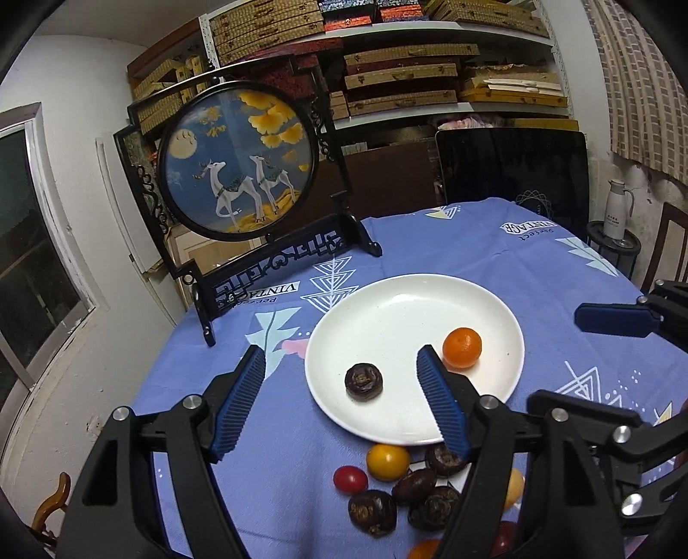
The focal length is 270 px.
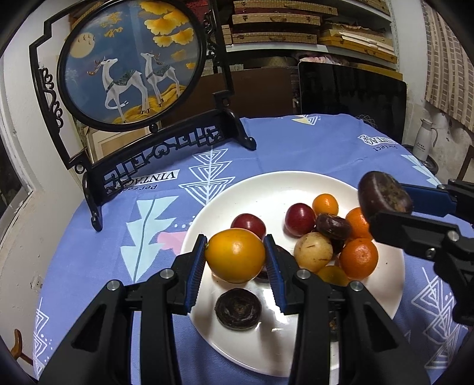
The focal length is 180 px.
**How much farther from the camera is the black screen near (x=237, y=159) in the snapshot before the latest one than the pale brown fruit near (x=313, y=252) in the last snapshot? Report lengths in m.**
0.256 m

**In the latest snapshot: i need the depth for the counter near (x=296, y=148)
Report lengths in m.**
0.383 m

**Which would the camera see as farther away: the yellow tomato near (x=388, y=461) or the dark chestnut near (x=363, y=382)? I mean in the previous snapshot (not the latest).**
the dark chestnut

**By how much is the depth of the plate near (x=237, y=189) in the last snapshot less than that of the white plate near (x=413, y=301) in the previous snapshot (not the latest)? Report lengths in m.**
0.123 m

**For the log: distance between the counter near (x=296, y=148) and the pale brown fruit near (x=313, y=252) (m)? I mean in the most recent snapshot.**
0.286 m

